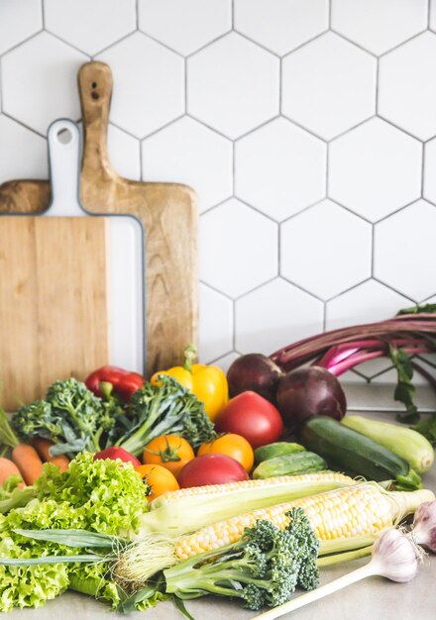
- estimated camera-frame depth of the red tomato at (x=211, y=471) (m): 0.999
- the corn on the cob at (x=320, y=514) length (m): 0.211
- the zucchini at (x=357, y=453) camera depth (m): 1.057
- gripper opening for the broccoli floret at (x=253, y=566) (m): 0.056
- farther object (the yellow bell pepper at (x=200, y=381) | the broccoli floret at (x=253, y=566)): yellow bell pepper
